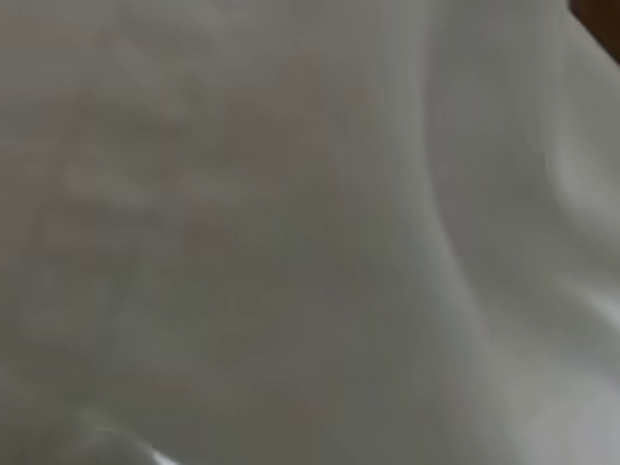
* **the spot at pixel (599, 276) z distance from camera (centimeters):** 11.9
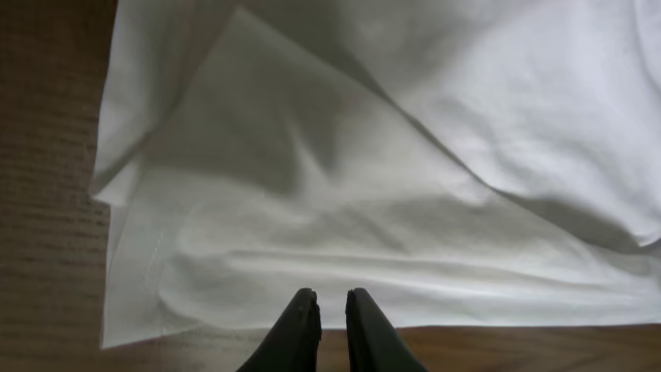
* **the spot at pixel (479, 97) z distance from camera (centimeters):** 14.3
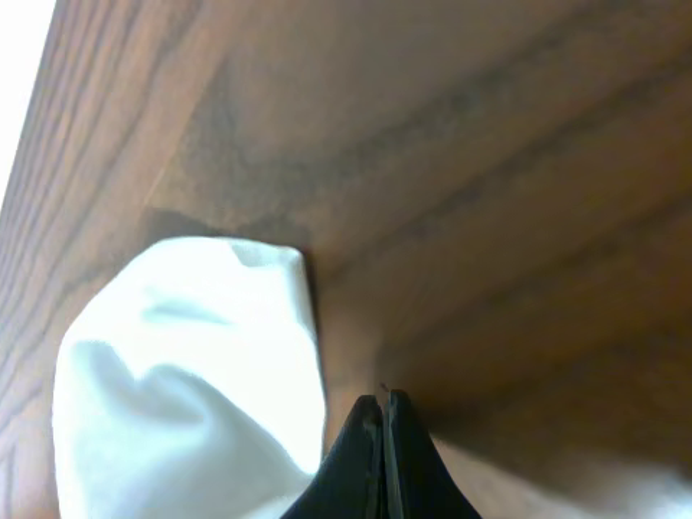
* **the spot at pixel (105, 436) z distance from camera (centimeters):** 13.6
